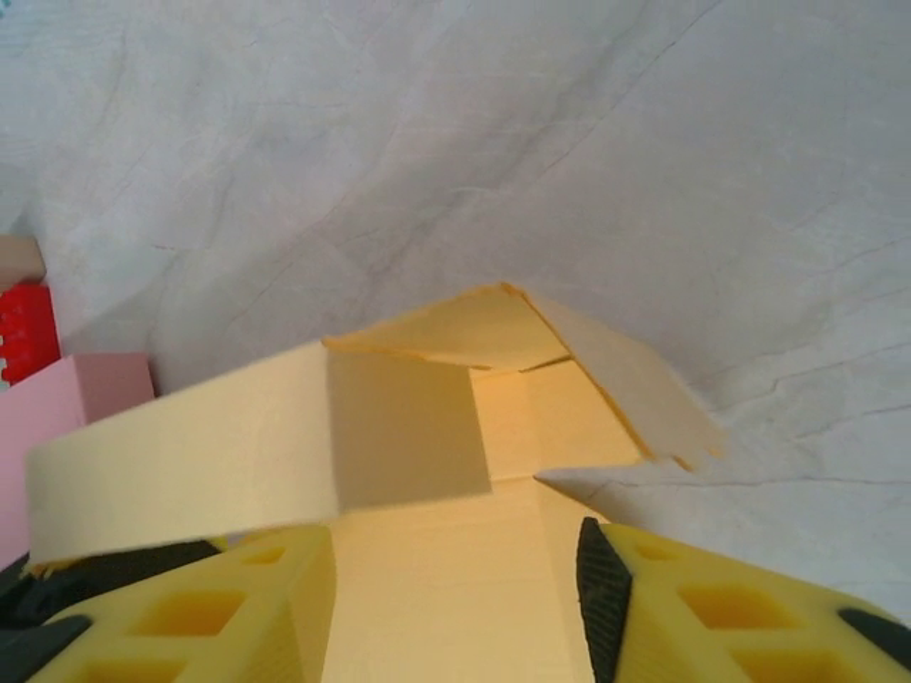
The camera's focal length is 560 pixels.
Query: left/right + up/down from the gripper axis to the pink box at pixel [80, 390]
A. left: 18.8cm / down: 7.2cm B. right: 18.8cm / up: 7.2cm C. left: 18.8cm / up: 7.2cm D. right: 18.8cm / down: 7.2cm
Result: A
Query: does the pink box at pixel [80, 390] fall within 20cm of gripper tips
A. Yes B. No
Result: B
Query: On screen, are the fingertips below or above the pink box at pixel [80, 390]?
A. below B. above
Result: A
